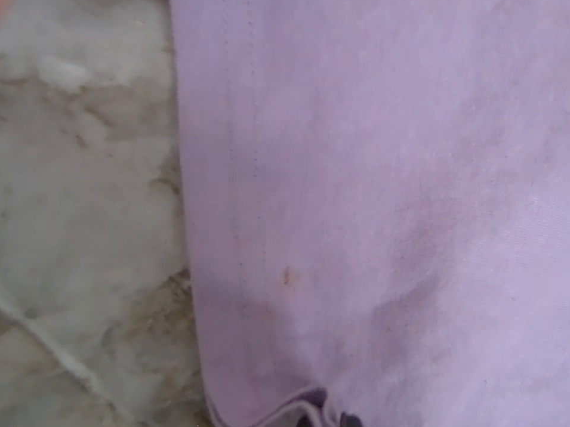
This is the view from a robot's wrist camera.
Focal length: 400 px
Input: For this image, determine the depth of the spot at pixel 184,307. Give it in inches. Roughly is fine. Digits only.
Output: 4
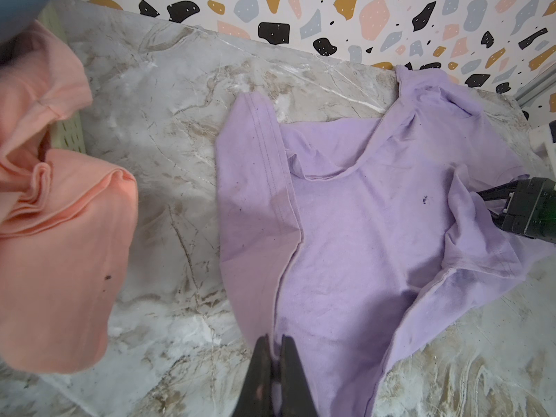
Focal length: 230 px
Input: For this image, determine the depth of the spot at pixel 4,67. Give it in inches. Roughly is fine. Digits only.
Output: 6
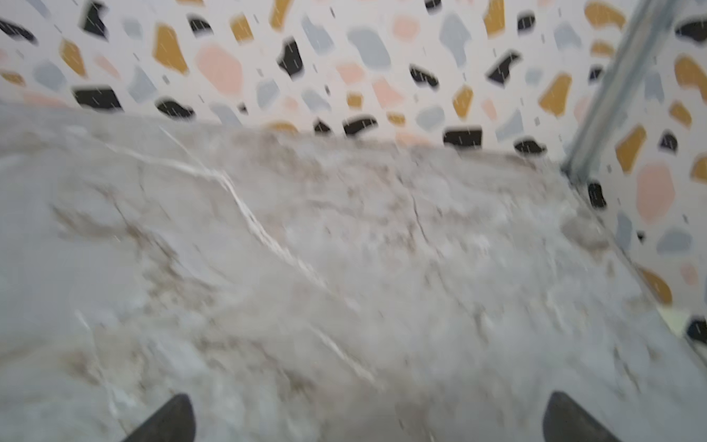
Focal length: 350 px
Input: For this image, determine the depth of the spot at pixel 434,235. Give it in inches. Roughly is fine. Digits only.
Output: 13
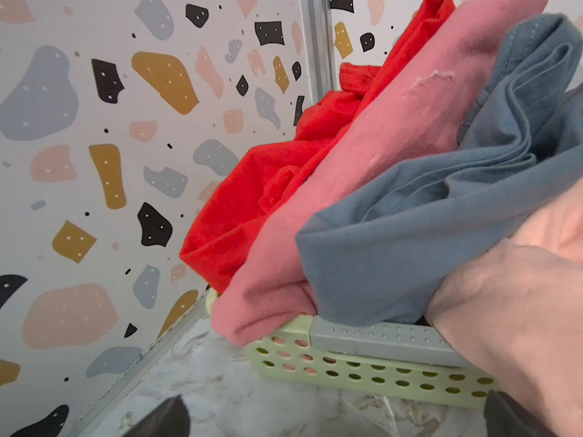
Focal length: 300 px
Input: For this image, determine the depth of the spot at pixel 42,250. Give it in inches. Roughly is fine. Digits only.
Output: 10
